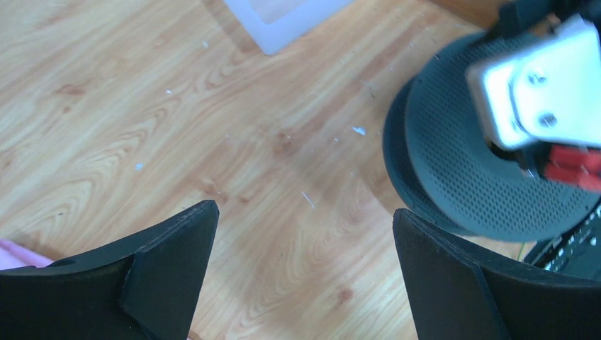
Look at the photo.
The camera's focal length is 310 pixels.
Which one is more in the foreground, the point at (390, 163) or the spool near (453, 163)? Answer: The spool near (453, 163)
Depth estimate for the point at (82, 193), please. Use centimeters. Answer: 30 cm
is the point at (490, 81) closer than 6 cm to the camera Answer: No
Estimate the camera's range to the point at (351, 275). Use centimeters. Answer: 32 cm
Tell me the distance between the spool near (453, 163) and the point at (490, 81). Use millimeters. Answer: 145 mm
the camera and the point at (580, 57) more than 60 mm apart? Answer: Yes
